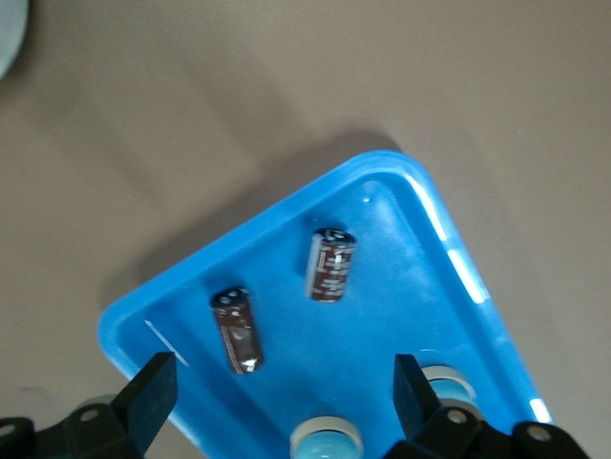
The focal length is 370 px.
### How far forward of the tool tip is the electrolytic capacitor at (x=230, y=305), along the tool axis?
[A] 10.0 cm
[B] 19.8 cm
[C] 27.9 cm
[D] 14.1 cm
A

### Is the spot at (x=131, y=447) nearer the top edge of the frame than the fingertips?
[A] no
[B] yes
A

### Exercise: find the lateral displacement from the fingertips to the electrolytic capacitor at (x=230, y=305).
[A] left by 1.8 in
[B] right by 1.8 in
A

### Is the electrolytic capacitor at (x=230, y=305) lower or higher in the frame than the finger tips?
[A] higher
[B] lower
A

